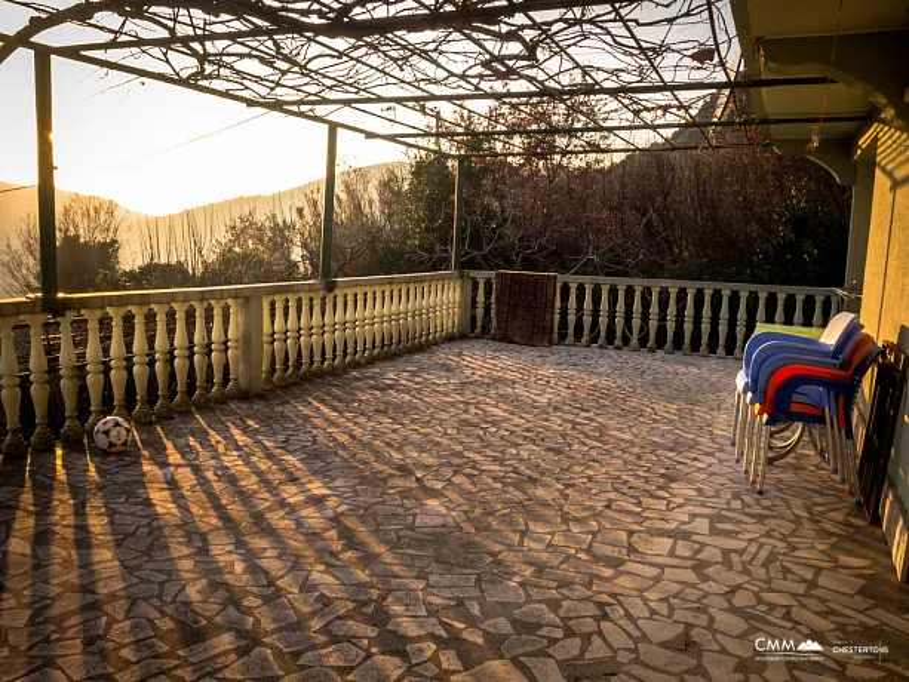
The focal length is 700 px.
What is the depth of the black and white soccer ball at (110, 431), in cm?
430.9
